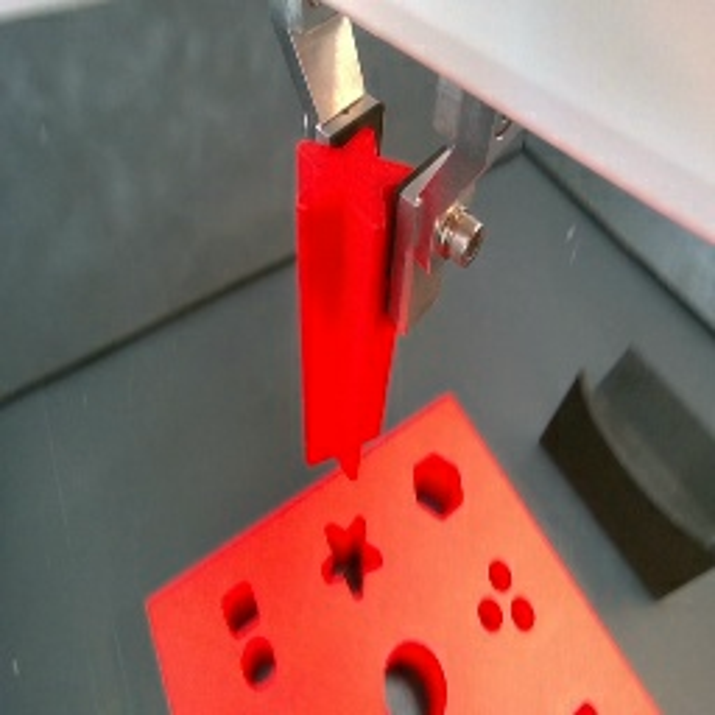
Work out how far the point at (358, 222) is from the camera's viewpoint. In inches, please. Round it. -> around 5 inches
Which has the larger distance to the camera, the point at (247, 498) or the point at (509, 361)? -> the point at (509, 361)
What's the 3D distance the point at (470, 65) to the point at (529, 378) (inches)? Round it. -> around 14 inches
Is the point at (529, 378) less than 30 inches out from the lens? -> yes
